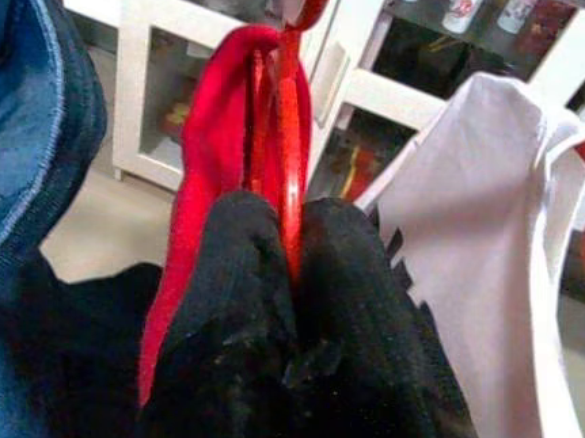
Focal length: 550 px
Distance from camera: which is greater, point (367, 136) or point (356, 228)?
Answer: point (367, 136)
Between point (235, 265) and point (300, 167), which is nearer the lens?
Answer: point (235, 265)
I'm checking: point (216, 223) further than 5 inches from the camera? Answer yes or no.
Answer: no
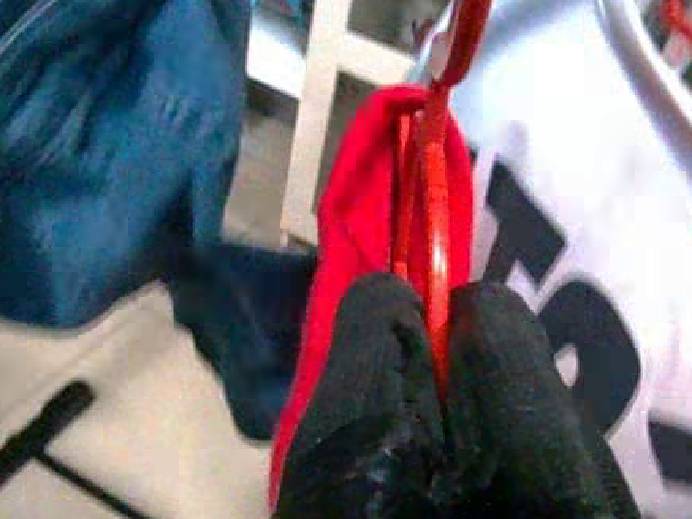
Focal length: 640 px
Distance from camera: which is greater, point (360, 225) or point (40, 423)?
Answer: point (40, 423)
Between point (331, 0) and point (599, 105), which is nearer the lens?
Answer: point (599, 105)
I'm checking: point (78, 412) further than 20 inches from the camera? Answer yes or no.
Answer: yes
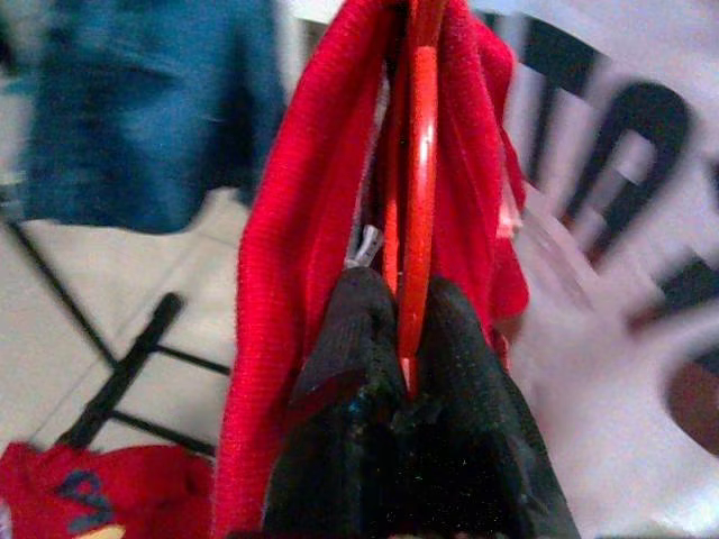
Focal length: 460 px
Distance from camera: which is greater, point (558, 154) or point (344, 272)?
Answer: point (558, 154)
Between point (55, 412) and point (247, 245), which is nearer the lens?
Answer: point (247, 245)
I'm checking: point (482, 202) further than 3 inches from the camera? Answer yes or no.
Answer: yes
